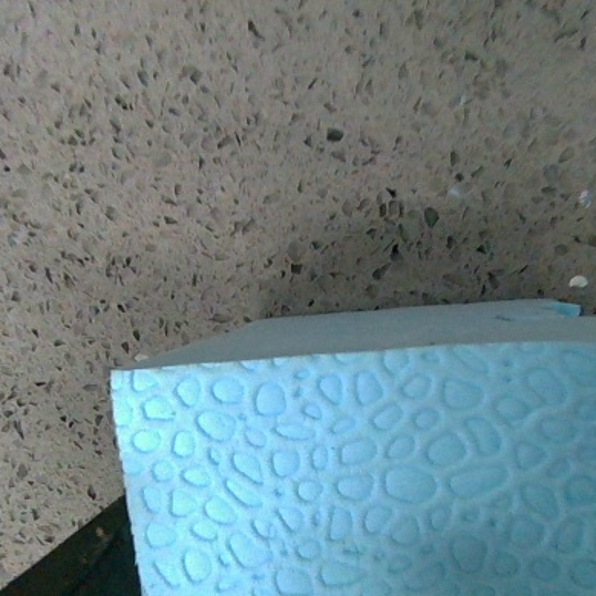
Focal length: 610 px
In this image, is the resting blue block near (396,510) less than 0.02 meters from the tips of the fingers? no
